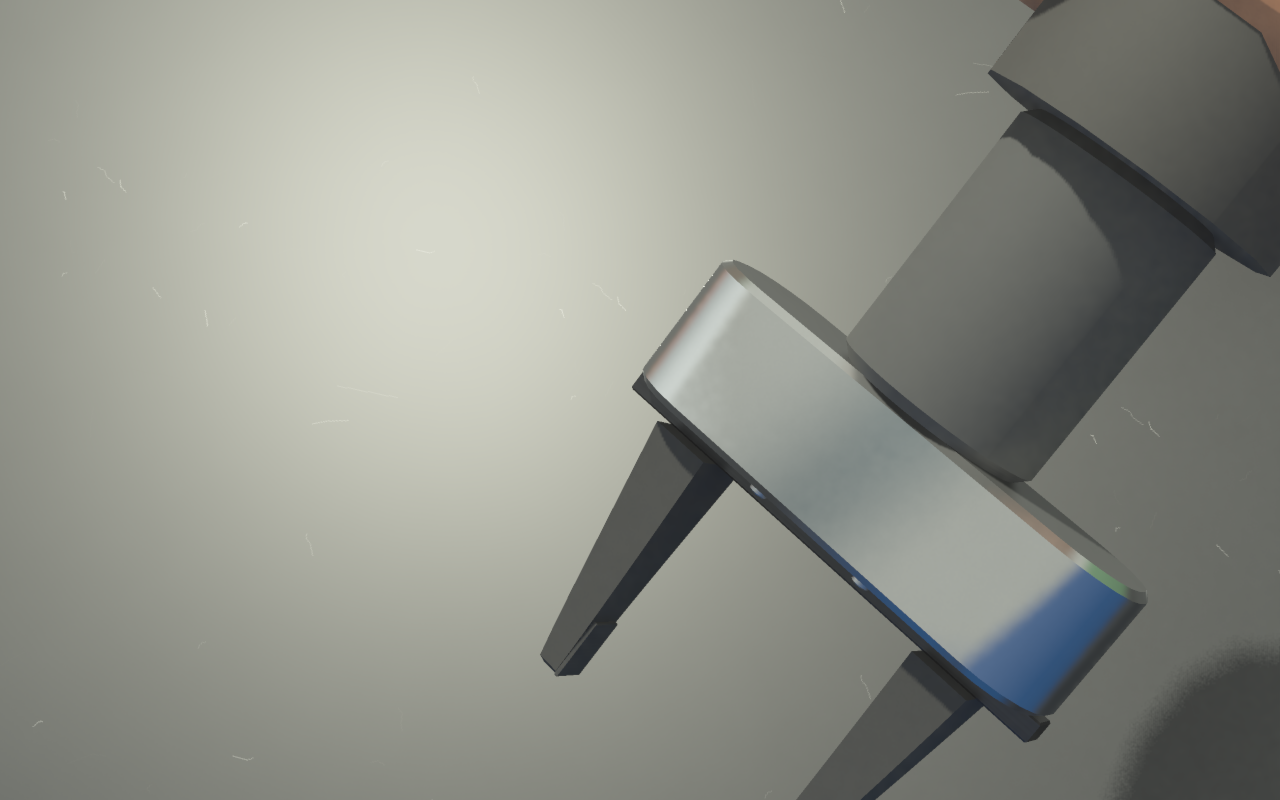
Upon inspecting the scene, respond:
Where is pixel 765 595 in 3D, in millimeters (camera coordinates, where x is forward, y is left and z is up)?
(622, -45, -70)

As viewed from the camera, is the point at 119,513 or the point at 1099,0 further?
the point at 119,513

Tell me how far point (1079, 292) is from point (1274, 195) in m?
0.04

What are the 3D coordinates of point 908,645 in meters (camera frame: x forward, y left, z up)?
(0.614, -0.095, -0.087)

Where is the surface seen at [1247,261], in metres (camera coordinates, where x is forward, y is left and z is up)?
(0.399, -0.140, 0.032)

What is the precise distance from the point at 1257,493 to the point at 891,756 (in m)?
0.29

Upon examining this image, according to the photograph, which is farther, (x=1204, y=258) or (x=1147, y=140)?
(x=1204, y=258)

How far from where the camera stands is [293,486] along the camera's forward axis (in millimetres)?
639

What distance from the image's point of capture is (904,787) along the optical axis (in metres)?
0.59

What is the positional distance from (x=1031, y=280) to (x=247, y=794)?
0.34 m

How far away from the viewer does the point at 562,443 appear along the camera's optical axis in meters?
0.65

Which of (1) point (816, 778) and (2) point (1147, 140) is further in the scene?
(1) point (816, 778)

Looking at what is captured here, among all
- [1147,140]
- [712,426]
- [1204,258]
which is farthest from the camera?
[712,426]

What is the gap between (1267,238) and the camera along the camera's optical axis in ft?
1.24

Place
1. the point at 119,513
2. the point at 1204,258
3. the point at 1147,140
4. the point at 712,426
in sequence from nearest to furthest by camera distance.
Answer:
1. the point at 1147,140
2. the point at 1204,258
3. the point at 712,426
4. the point at 119,513

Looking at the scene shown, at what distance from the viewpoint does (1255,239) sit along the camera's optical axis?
0.38 m

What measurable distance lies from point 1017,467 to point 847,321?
0.888ft

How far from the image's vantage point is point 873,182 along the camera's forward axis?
2.271 feet

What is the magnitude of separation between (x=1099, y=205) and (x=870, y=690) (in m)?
0.27

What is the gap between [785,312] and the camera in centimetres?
41.7

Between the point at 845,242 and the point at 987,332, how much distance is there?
296 millimetres

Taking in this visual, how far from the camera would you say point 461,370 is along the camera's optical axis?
659 millimetres

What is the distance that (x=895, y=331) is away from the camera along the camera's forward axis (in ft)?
1.31
